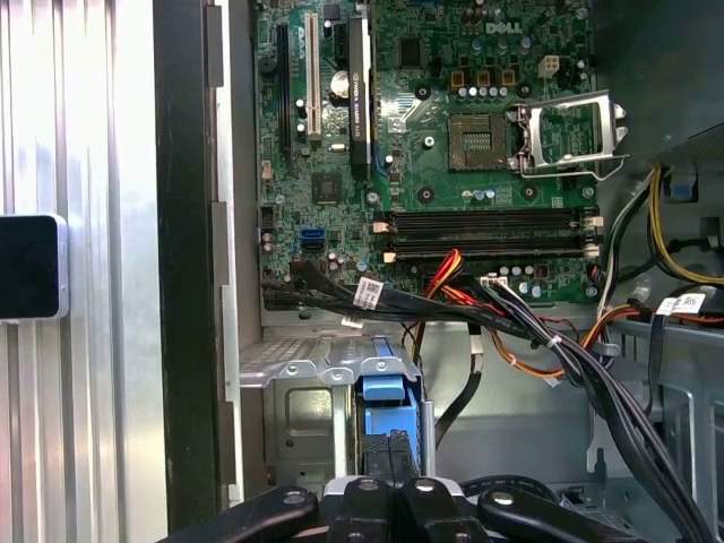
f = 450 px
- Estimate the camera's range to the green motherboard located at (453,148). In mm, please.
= 323
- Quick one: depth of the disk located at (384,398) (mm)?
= 182
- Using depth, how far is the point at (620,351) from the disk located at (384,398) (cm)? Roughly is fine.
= 19
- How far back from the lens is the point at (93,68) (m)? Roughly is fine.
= 0.34
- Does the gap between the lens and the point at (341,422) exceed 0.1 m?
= Yes
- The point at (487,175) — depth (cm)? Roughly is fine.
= 32
